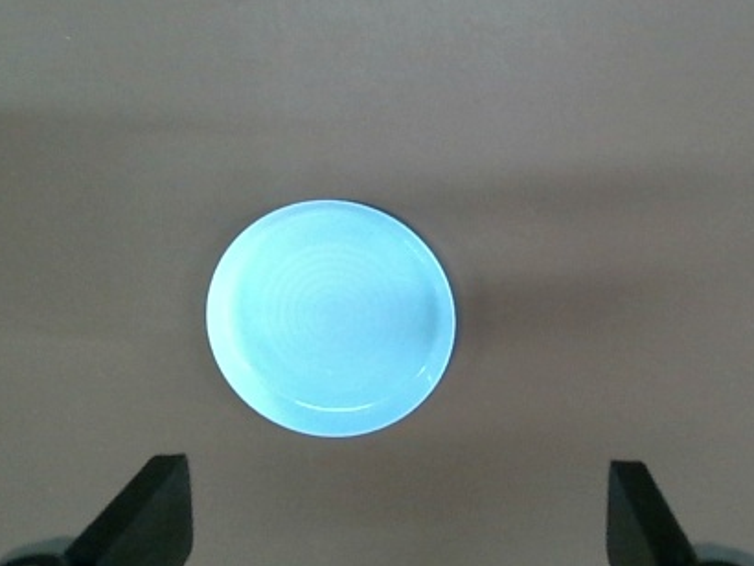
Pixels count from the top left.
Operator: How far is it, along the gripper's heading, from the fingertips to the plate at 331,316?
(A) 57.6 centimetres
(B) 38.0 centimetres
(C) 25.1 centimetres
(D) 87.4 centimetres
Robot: B
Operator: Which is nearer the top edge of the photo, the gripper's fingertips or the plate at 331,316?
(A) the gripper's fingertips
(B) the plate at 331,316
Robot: B
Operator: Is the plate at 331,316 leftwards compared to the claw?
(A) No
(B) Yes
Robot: B
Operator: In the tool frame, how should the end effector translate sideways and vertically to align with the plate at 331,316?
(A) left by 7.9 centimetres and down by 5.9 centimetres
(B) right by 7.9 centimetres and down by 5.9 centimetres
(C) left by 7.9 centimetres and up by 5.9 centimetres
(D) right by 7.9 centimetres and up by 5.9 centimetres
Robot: A
